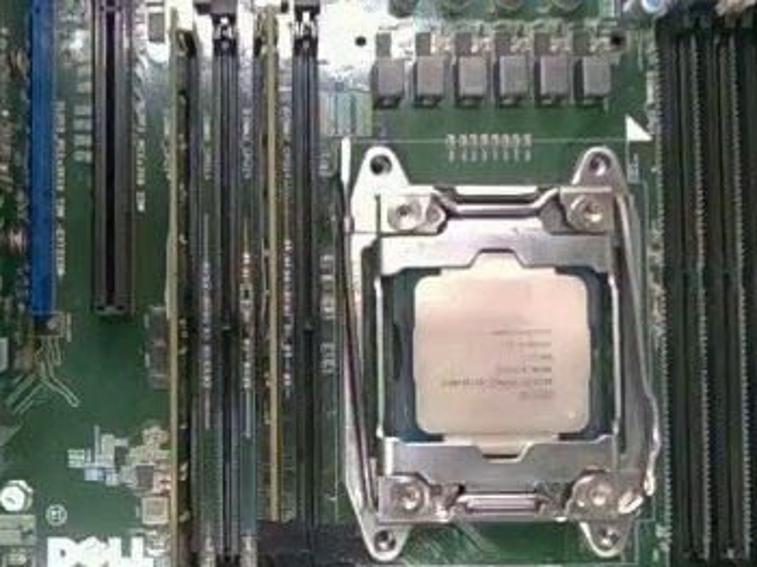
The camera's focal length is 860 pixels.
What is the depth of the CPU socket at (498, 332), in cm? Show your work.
Real size ≈ 8.3 cm
Endpoints: (497, 187), (501, 521)
Size in pixels = √((501 − 497)² + (521 − 187)²) = 334 px
Depth = focal length × real size ÷ size in pixels = 860 × 8.3 ÷ 334 = 21.4 cm
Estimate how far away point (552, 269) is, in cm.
21.1
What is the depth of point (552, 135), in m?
0.219
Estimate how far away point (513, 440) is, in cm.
20.9
